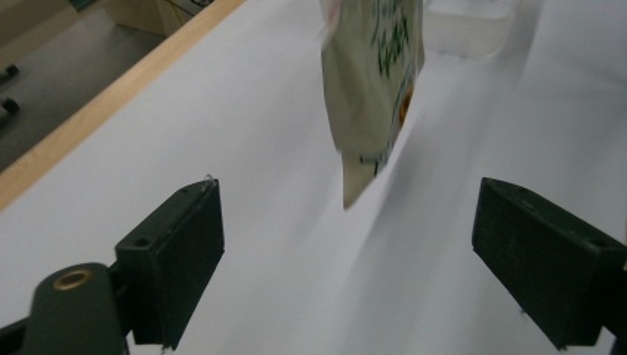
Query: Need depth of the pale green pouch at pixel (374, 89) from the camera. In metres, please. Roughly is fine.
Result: 0.16
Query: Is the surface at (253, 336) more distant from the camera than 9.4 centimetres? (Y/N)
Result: Y.
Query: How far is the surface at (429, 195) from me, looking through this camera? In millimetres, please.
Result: 264
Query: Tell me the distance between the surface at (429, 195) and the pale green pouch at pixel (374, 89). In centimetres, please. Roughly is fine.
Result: 14
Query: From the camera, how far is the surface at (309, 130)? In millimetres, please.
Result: 323
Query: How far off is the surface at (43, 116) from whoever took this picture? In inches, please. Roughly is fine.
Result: 56
